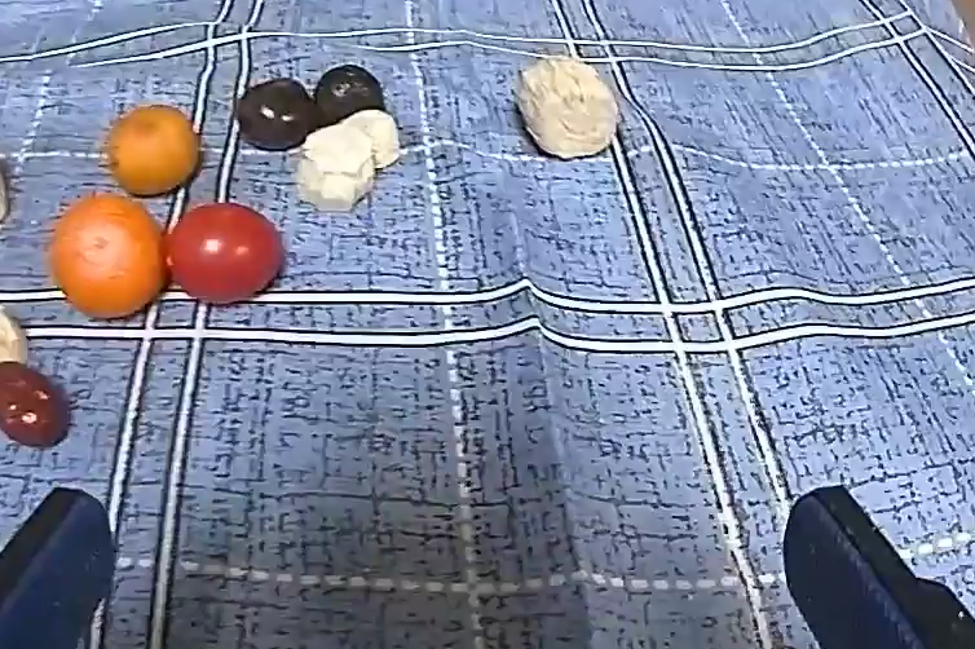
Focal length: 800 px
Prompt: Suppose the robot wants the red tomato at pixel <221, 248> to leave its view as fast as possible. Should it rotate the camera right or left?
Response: right

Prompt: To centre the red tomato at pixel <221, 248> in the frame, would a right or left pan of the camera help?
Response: left

